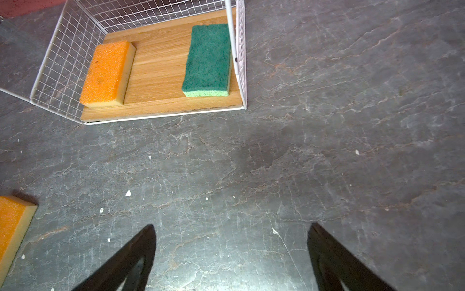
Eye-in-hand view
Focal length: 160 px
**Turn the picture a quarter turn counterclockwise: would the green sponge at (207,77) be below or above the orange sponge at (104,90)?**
Above

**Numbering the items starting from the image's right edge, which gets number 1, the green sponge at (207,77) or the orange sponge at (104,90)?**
The green sponge

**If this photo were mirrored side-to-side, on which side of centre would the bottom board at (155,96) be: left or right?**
Right

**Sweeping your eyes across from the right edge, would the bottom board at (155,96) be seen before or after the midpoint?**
After

